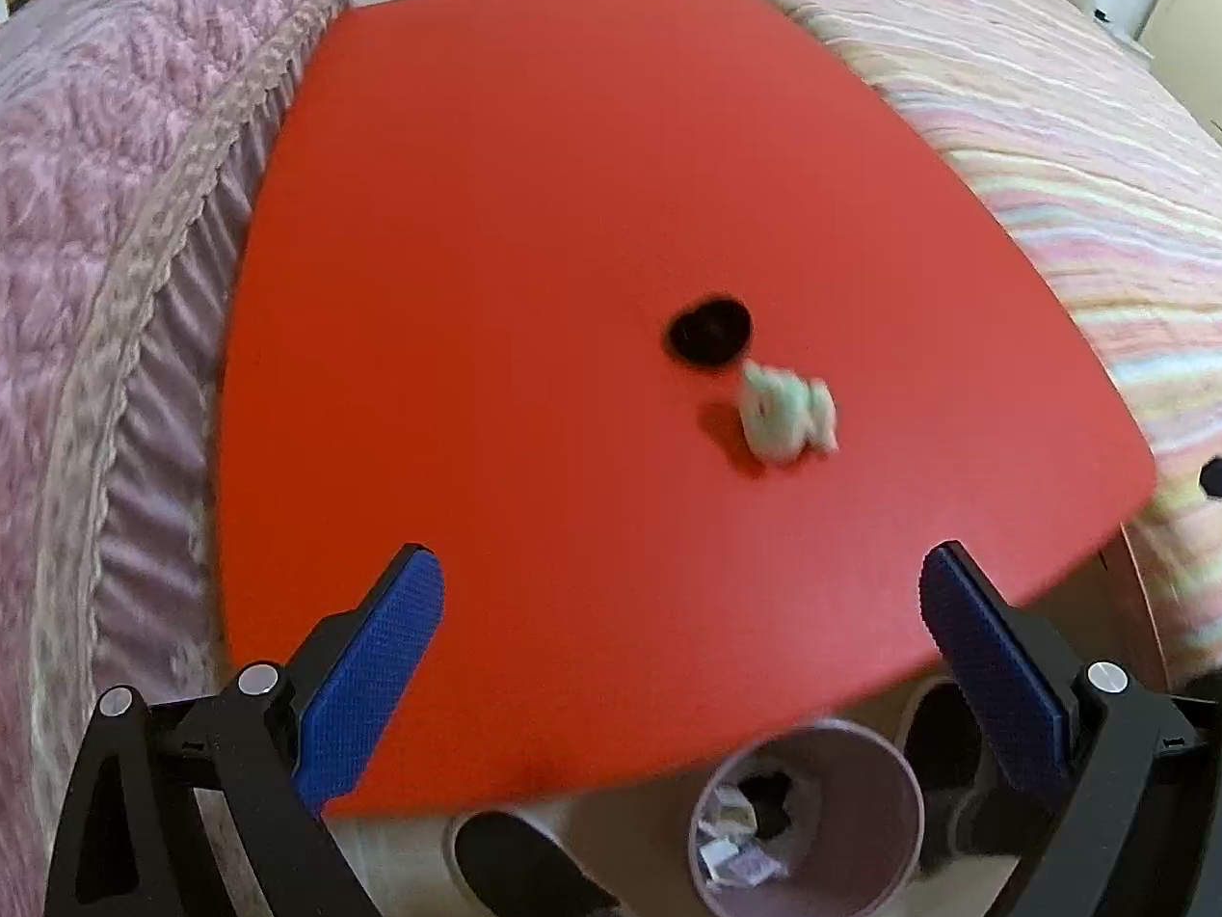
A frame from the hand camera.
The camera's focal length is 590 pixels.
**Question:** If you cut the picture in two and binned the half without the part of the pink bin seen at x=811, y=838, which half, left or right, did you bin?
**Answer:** left

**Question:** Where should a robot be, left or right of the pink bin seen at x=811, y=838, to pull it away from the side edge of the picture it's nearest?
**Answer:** left

